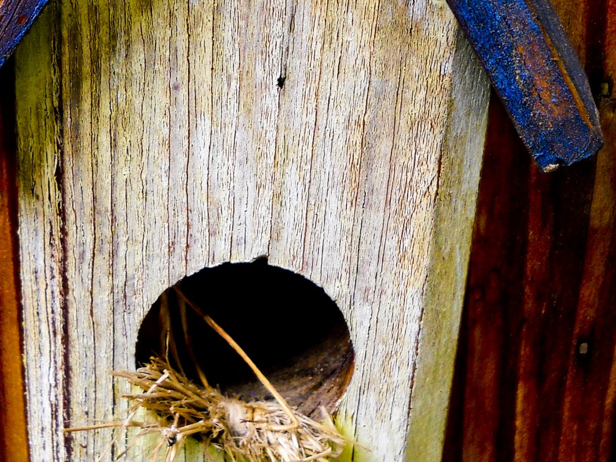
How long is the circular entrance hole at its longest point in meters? 0.045 m
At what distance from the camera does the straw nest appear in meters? 0.197 m
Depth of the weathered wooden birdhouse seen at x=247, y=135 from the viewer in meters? 0.176 m
